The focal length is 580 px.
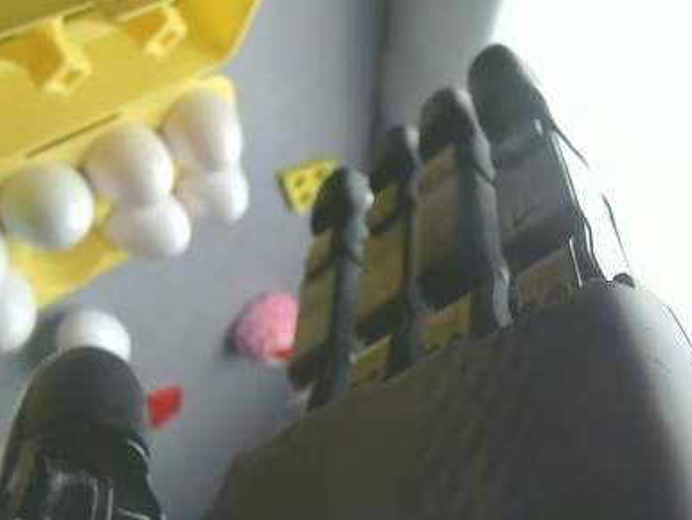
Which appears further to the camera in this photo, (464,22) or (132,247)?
(464,22)

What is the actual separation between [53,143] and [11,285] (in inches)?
2.58

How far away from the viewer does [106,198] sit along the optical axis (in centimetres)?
26.6

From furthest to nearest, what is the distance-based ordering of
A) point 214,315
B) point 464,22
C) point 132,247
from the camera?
1. point 214,315
2. point 464,22
3. point 132,247

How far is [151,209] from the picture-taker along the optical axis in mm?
283

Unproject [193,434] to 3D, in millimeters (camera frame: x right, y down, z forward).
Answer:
(-149, 170, 566)

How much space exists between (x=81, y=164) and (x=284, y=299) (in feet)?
0.89

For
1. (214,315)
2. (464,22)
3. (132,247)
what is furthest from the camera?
(214,315)

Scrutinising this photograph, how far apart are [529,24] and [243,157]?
7.33 inches

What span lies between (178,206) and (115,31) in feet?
0.29

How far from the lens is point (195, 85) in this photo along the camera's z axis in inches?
10.98

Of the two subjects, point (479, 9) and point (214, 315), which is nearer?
point (479, 9)

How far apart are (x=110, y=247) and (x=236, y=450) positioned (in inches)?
16.96

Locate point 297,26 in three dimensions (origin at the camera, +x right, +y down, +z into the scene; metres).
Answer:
(-0.029, -0.137, 0.342)

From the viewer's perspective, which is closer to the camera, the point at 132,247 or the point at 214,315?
the point at 132,247

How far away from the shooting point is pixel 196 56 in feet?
0.89

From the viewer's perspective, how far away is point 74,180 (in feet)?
0.81

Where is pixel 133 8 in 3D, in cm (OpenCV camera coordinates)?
(-6.5, -7.7, 17.7)

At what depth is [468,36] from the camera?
35.7 centimetres

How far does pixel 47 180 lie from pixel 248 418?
453 millimetres

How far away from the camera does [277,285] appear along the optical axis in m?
0.51

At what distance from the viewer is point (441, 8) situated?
1.178ft

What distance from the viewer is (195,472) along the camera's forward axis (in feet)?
2.04
